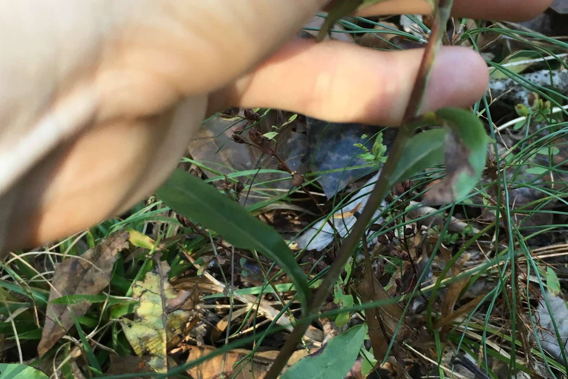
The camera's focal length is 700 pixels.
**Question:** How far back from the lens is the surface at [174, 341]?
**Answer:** 31.9 centimeters or so.

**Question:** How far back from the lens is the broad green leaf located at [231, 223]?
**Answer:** 21.5 centimeters or so.

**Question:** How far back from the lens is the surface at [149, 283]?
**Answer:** 33.3 centimeters or so.

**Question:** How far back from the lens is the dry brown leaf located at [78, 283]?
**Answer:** 33.7 centimeters or so.

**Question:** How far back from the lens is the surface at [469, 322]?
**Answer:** 31.1 centimeters or so.

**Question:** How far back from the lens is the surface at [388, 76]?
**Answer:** 26.4 centimeters or so.

